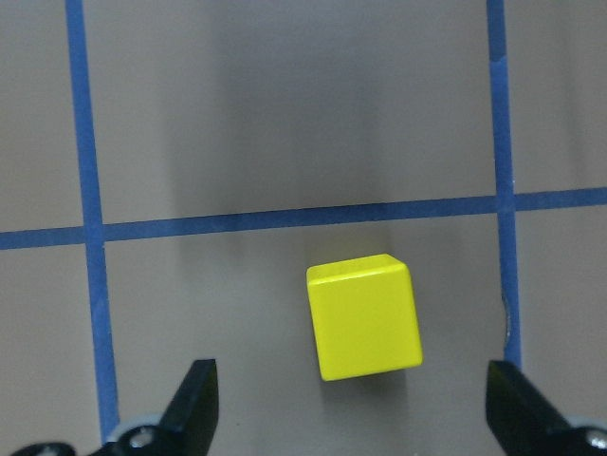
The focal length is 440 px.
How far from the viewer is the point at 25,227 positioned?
0.834ft

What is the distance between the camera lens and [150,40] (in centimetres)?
24.9

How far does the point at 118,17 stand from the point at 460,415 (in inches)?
11.95

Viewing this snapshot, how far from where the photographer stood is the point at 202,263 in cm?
25.6

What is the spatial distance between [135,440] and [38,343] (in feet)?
0.647

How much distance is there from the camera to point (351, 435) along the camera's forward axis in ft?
0.855

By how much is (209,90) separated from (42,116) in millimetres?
97

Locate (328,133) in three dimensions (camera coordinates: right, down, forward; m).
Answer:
(0.013, -0.055, 0.252)

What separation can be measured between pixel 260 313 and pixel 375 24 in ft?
0.586

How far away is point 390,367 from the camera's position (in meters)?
0.210

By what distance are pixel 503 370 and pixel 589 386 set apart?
0.170 m

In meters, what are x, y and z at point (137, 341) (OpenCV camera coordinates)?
(-0.099, 0.066, 0.258)

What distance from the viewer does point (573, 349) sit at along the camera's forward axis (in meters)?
0.258

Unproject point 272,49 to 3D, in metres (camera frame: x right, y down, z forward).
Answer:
(-0.019, -0.102, 0.250)

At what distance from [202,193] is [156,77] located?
0.071m

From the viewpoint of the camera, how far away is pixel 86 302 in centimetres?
25.7

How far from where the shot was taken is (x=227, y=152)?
0.830 feet

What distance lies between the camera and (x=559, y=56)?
25.0 cm
